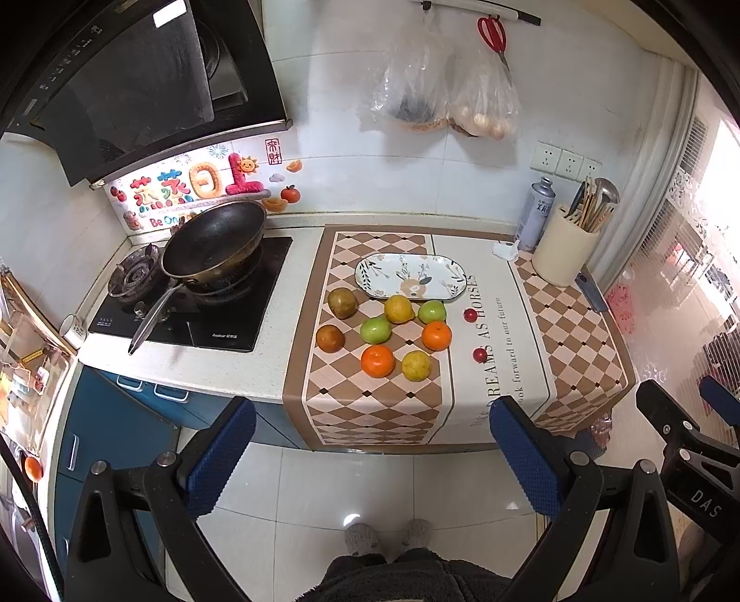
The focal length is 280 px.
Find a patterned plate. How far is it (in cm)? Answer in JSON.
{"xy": [381, 274], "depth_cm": 71.6}
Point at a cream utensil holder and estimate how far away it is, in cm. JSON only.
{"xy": [564, 249], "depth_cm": 62.2}
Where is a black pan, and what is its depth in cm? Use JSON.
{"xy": [212, 245], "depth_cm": 71.1}
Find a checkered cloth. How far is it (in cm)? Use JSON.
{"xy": [353, 408], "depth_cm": 52.3}
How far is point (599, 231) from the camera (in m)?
0.557
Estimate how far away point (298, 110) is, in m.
0.573
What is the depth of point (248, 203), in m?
0.696
